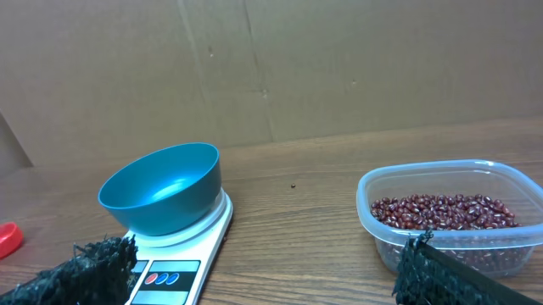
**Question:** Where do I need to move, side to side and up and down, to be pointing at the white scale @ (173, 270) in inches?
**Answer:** Left by 4.5 inches / down by 7.5 inches.

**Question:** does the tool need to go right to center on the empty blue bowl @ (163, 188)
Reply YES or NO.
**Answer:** NO.

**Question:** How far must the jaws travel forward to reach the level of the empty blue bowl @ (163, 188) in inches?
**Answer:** 12.2 inches.

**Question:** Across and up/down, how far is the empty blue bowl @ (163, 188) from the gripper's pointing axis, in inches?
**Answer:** Left by 6.9 inches / down by 6.7 inches.

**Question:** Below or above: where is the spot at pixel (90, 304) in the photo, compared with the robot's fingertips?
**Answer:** Below.

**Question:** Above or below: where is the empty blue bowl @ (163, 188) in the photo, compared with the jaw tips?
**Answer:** Above.

